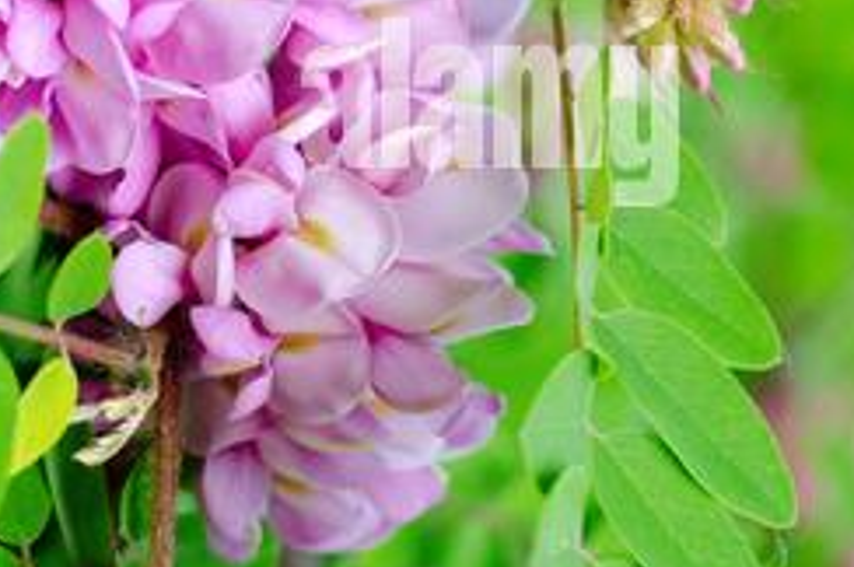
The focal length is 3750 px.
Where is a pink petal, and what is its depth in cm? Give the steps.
Location: (323, 246)
Endpoints: (250, 306), (383, 201)
Apparent size = sqrt((383 - 250)**2 + (306 - 201)**2) = 169 px
Real size ~ 2.1 cm
Depth = focal length * real size / apparent size = 3750 * 2.1 / 169 = 46.6 cm
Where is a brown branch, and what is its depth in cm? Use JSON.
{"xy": [162, 488], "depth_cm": 47.3}
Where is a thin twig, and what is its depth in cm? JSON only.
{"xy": [561, 50], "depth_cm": 48.6}
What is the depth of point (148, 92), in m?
0.45
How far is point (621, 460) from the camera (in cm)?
49.9
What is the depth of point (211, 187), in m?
0.46
